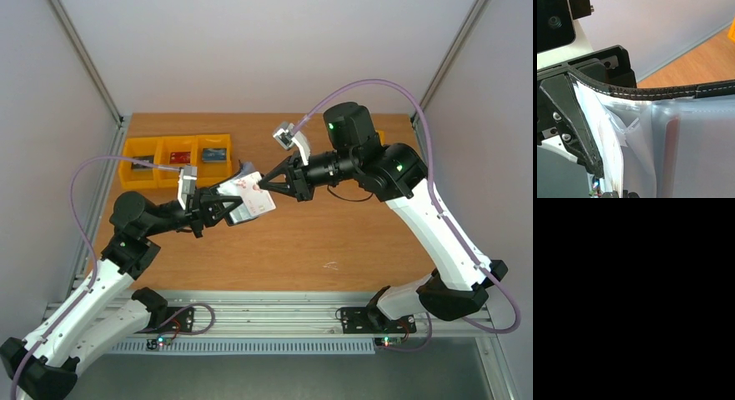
please estimate depth for the red card at x=670, y=150
Report lengths in centimetres. Number only.
=> 10.4
What is the distance between the red card at x=670, y=150 and the spot at pixel x=730, y=12, measured point to point? Report lengths in centimetres. Number only.
=> 77.1
Let me know the depth of the spot at pixel x=632, y=53. Report lengths in centimetres. Number only.
=> 76.8
What depth does the camera see the whitish card at x=615, y=157 at? Report lengths in centimetres. Number only.
=> 9.8
Guess how far the spot at pixel x=549, y=58 is from the lens. Report lengths in centimetres. Number only.
=> 20.3
Is the camera closer to the spot at pixel x=604, y=42 than to the spot at pixel x=570, y=25? True or false?
=> false
In this image, which is closer: the spot at pixel x=730, y=12 or the spot at pixel x=639, y=176?
=> spot at pixel x=639, y=176
Tell me how far into the scene the spot at pixel x=690, y=151 sits, measured from the camera. Report lengths in centimetres. Number only.
=> 10.3
